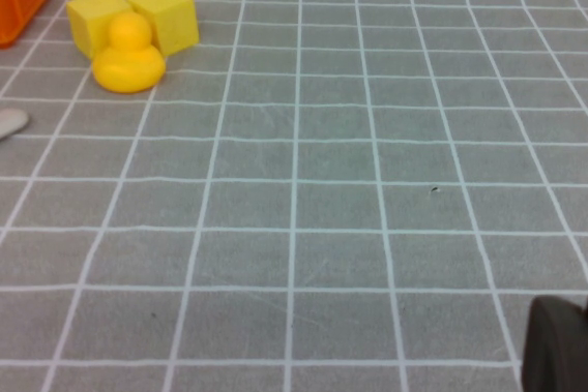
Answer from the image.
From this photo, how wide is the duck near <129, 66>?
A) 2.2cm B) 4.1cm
B
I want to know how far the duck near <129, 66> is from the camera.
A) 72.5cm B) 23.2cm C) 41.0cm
C
